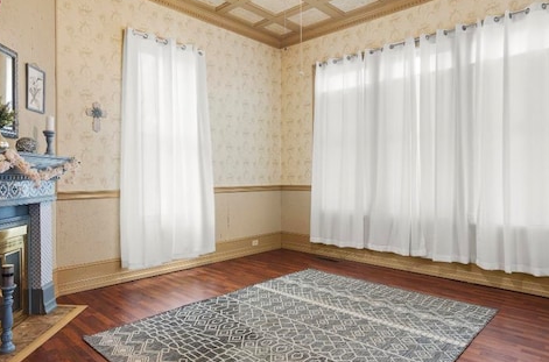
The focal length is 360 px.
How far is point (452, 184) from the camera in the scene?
4.19 meters

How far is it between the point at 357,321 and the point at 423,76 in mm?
2989

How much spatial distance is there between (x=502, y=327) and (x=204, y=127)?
3691mm

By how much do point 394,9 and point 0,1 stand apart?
13.8ft

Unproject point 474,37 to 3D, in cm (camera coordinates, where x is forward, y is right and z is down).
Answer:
(412, 211, -152)

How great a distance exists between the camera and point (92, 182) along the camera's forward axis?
3.66 metres

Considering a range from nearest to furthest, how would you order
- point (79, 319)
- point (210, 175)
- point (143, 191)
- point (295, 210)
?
point (79, 319) → point (143, 191) → point (210, 175) → point (295, 210)

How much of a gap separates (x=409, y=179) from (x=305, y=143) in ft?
5.72

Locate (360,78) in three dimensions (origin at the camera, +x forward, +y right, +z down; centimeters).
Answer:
(496, 112, -135)

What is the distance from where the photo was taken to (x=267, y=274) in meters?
4.40

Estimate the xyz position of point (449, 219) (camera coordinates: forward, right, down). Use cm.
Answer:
(419, 194, 44)

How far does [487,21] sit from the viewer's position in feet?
13.2

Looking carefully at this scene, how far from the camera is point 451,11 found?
434 cm

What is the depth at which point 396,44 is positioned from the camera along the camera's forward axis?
15.3ft

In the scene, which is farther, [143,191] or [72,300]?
[143,191]

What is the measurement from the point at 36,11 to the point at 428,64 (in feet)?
13.4

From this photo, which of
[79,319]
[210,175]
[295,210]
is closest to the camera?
[79,319]

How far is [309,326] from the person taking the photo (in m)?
2.81

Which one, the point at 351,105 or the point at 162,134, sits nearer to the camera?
the point at 162,134

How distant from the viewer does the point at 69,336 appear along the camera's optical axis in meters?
2.48

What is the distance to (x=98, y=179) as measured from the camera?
3.71 metres

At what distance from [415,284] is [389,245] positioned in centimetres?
70
